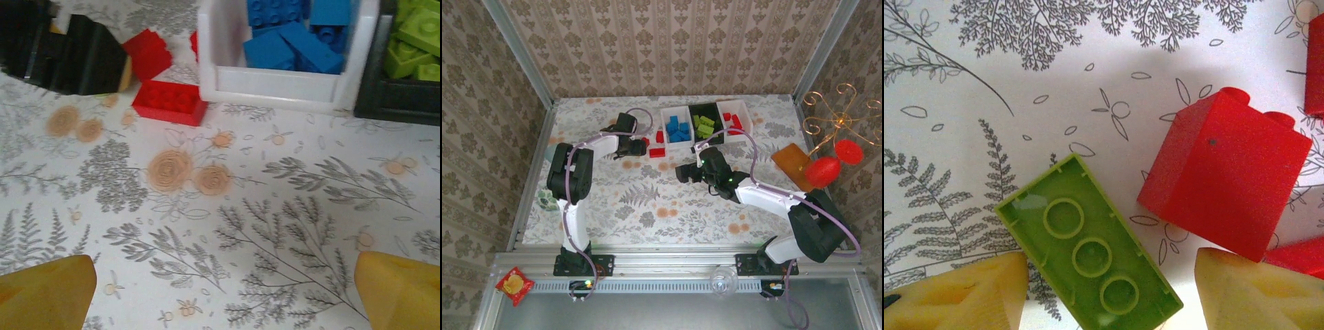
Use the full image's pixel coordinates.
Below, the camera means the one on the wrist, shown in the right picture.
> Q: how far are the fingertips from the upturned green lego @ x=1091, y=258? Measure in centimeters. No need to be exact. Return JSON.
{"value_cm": 1}
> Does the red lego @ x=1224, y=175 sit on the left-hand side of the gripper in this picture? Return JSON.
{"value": false}
